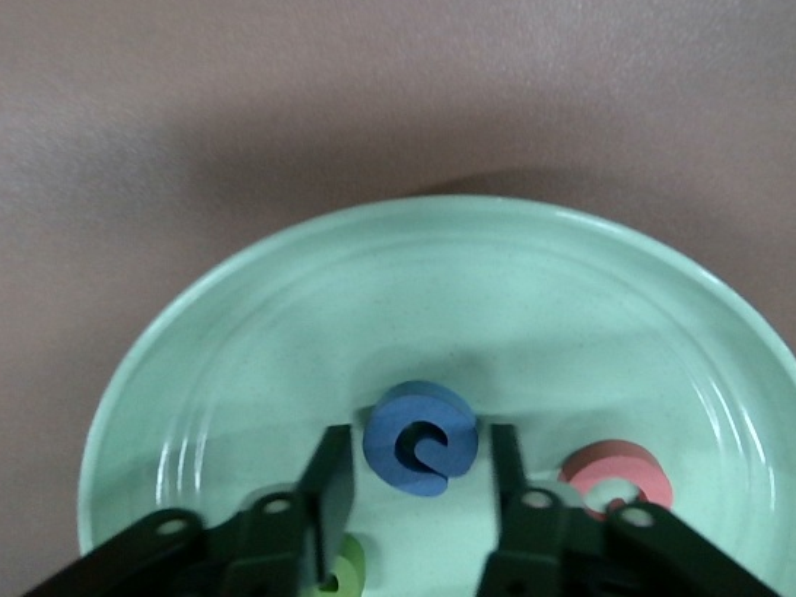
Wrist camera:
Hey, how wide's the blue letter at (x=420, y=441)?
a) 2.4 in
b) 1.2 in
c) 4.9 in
b
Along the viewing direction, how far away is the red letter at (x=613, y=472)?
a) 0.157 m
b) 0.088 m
a
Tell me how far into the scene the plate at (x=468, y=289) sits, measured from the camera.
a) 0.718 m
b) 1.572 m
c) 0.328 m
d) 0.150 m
d
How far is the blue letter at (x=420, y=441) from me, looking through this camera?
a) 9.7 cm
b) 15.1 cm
b
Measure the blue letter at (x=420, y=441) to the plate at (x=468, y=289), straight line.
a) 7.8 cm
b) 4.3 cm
b
